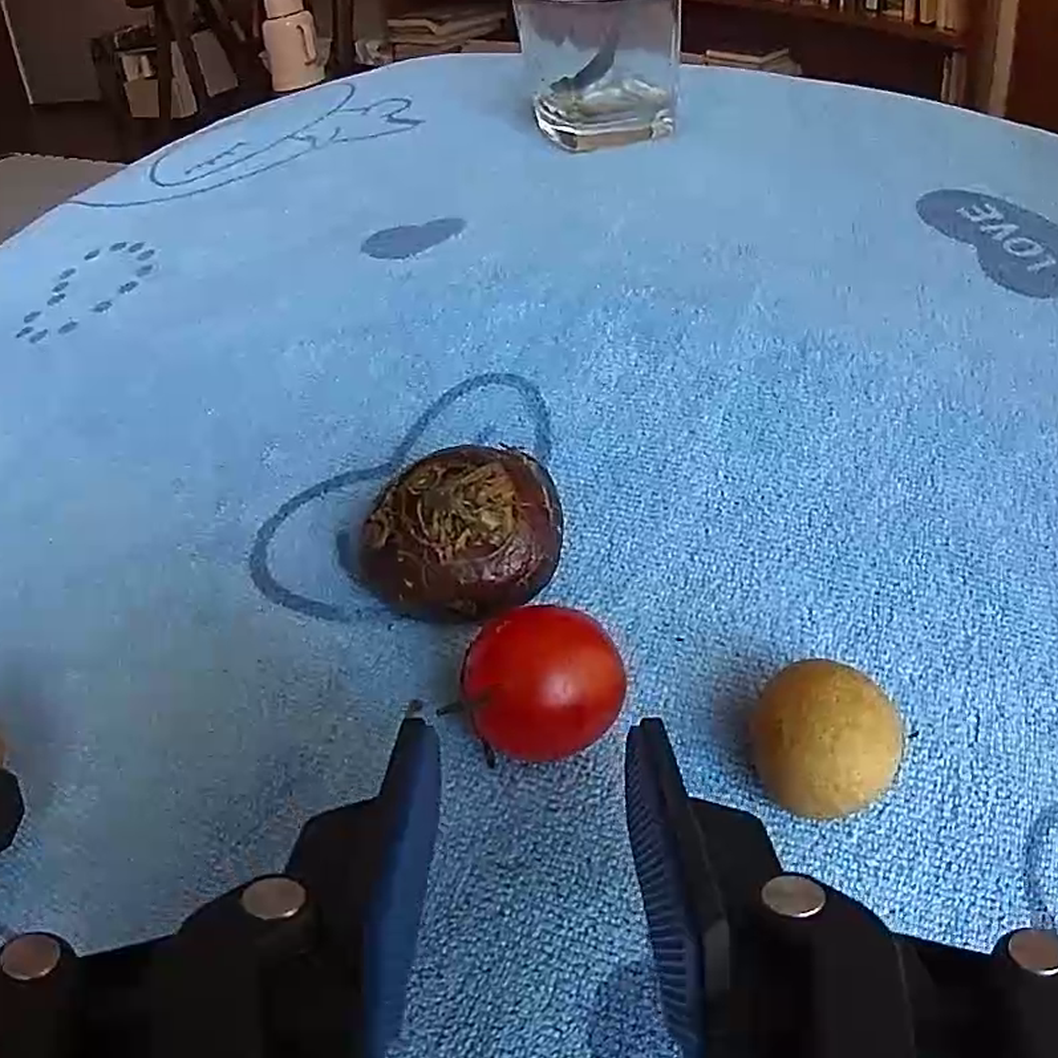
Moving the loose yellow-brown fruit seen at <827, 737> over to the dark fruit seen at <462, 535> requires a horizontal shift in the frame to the left.
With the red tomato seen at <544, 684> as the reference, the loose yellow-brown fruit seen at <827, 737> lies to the right in the picture.
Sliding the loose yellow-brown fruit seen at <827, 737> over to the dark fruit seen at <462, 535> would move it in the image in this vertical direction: up.
